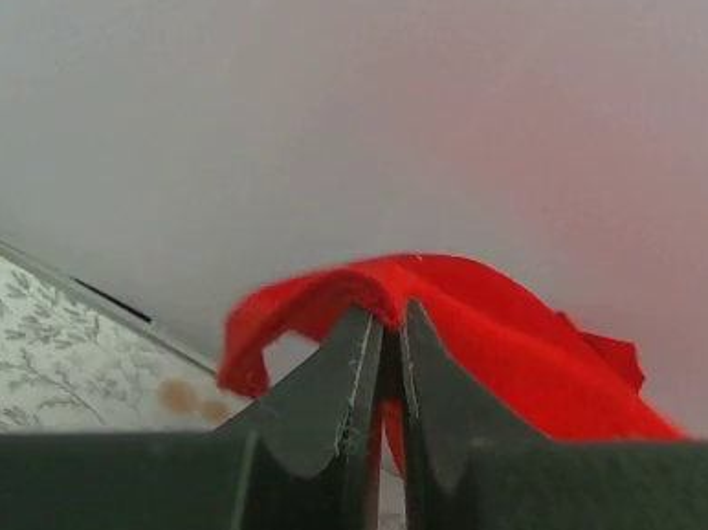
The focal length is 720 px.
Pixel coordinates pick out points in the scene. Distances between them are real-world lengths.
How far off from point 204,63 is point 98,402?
31.9cm

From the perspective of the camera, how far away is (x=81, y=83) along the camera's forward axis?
1.997 feet

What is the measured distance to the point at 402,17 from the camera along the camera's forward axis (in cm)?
52.6

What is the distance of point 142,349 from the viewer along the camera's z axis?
0.728 metres

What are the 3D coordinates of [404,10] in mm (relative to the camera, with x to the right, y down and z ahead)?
(38, -189, 523)

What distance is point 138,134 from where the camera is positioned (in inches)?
24.82

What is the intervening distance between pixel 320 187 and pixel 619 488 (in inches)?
23.73

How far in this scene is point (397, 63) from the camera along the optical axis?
1.796 ft

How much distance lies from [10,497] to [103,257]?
0.729 meters

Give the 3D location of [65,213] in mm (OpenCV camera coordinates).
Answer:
(-275, -50, 699)

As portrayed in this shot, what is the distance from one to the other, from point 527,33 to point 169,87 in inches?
11.51

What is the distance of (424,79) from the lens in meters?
0.552

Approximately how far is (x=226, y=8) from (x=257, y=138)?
111 mm

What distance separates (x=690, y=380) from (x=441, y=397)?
649 mm

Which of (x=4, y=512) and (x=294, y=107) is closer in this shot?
(x=4, y=512)

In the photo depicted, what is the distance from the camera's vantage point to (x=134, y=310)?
29.78 inches

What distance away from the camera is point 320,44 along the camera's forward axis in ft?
1.808

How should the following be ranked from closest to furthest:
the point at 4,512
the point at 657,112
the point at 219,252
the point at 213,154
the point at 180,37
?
the point at 4,512, the point at 657,112, the point at 180,37, the point at 213,154, the point at 219,252

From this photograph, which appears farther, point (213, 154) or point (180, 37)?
point (213, 154)

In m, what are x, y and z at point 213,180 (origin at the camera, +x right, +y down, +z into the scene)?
(-0.124, -0.076, 0.644)

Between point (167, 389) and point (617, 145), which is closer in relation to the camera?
point (617, 145)

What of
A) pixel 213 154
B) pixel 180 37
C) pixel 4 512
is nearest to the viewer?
pixel 4 512

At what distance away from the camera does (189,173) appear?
645 millimetres
